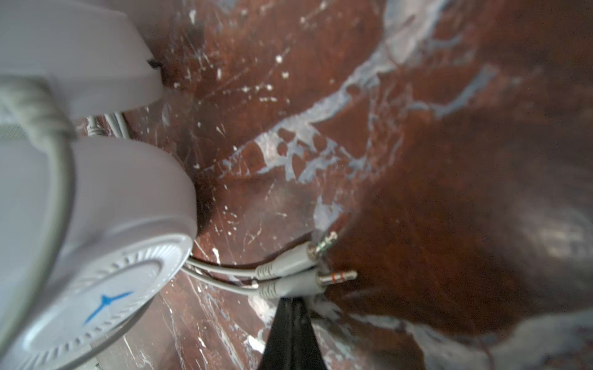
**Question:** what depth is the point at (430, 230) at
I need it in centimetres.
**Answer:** 6.1

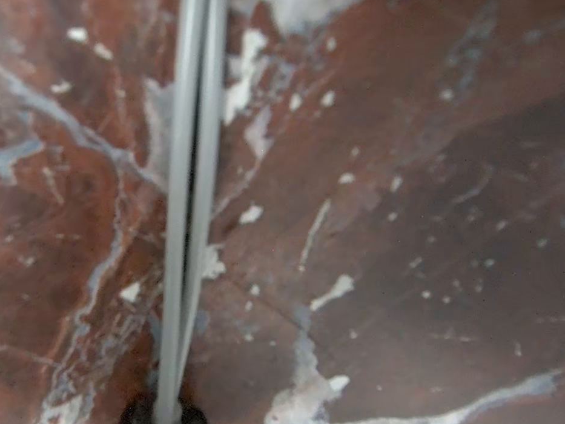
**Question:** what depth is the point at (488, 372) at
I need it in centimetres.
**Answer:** 12.6

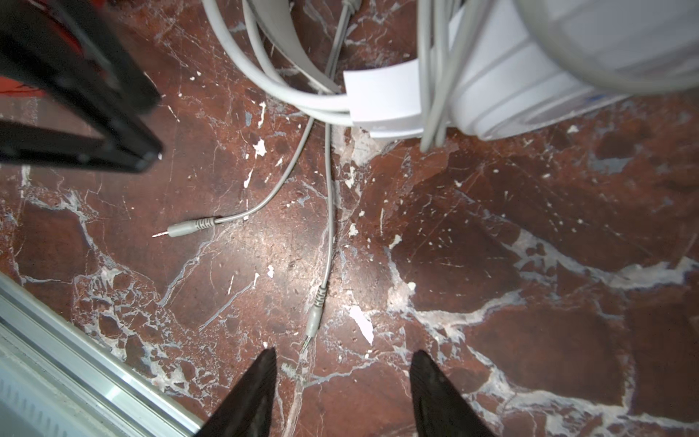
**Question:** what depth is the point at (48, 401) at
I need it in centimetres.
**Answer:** 24.7

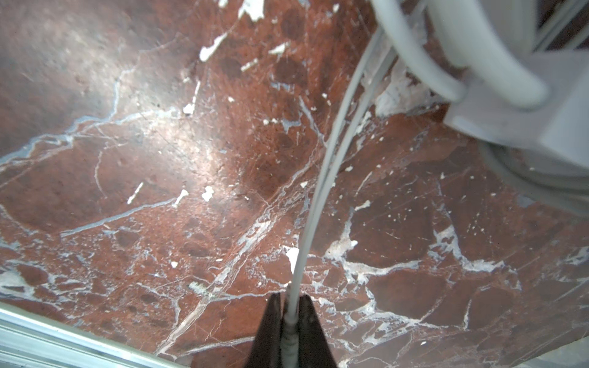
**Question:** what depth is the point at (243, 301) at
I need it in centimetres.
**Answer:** 15.7

